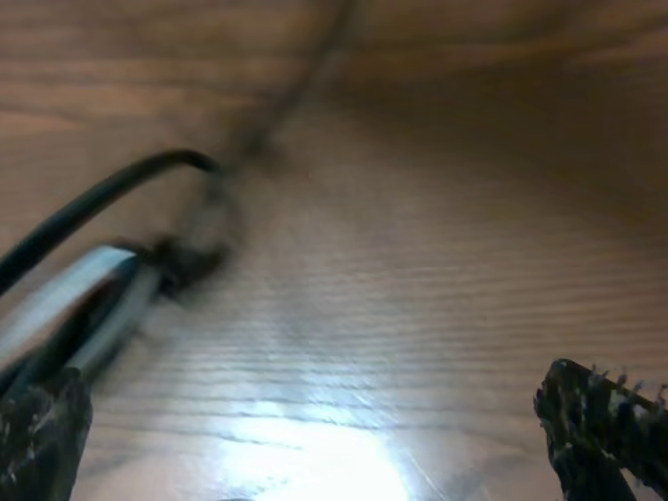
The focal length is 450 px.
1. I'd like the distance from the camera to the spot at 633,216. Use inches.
That's 8.3 in.
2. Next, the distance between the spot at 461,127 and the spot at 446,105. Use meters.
approx 0.013 m
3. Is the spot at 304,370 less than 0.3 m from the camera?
yep
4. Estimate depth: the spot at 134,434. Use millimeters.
The depth is 238 mm.
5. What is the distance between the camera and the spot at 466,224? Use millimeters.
Maybe 219 mm.
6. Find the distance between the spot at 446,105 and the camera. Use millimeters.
About 218 mm.
